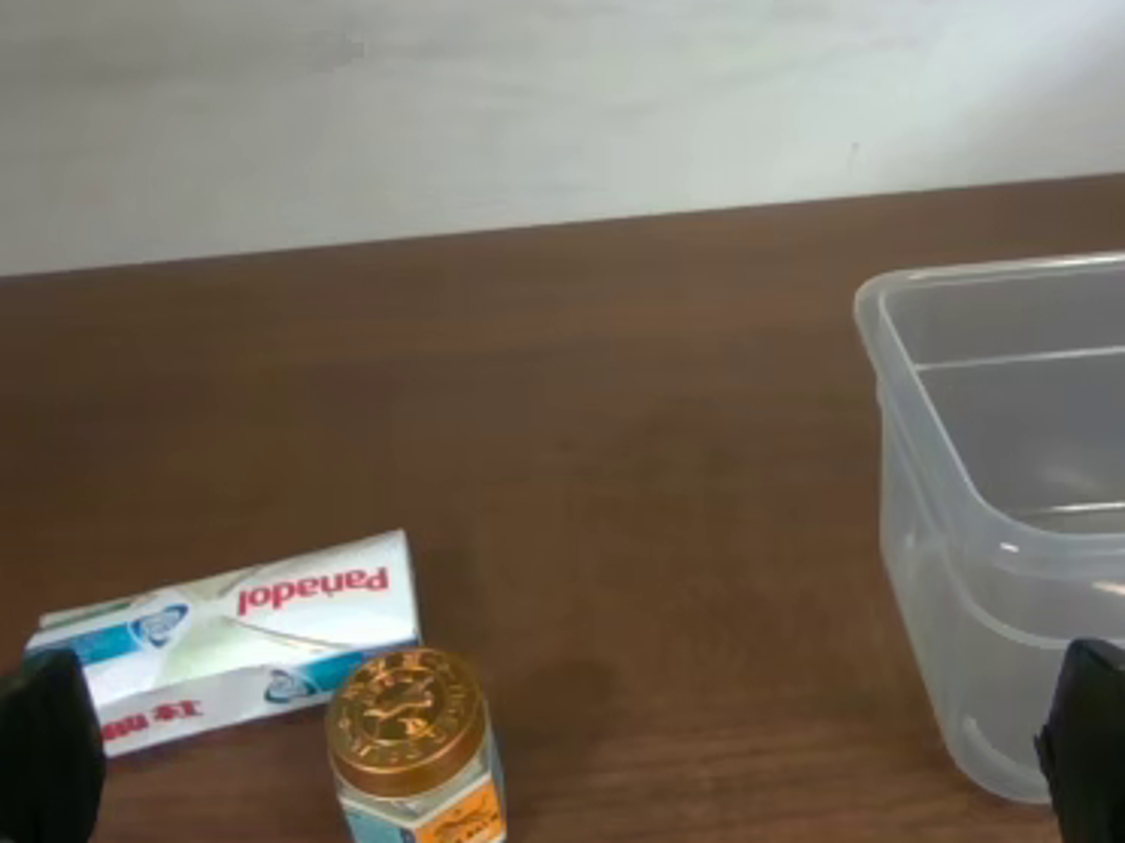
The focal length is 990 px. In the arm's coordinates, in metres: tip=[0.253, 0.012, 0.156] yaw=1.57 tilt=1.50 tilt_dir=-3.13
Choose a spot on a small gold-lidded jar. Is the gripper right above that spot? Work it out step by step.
Small gold-lidded jar: pixel (413, 756)
Where the gripper would land: below the image
Error right in the image ≈ -0.052 m
Error up in the image ≈ 0.088 m
Image right, in the arm's axes = (cos(yaw), sin(yaw)) = (cos(1.57), sin(1.57)) = (0.001, 1.000)
Image up, in the arm's axes = (-sin(yaw), cos(yaw)) = (-1.000, 0.001)
Move = error right × image right + error up × image up = -0.052 × (0.001, 1.000) + 0.088 × (-1.000, 0.001) = (-0.088, -0.052) m
Target = tip + move = (0.253, 0.012) + (-0.088, -0.052) = (0.165, -0.040) m
Distance to move = √((-0.088)² + (-0.052)²) = 0.102 m
Lined up (within 0.02 m)? 0.102 ≥ 0.02, so no
